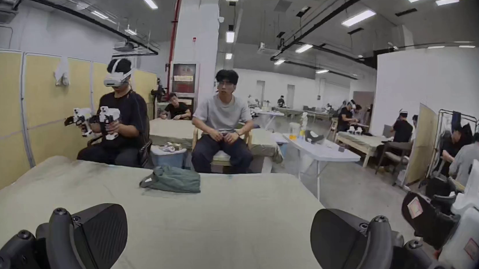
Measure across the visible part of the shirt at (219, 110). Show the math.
Physical size ≈ 44.4 cm
Opposite edges: (201, 101), (241, 120)
Size in pixels = √((241 − 201)² + (120 − 101)²) = 44 px
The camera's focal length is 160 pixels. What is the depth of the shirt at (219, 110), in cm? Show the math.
Depth = focal length × physical size / size in pixels = 160 × 44.4 / 44 = 161.5 cm
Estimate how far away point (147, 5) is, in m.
5.861
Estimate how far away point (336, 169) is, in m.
2.397
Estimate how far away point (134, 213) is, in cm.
60.3
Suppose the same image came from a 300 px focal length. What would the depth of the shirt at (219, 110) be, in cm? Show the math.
Depth = focal length × physical size / size in pixels = 300 × 44.4 / 44 = 302.7 cm
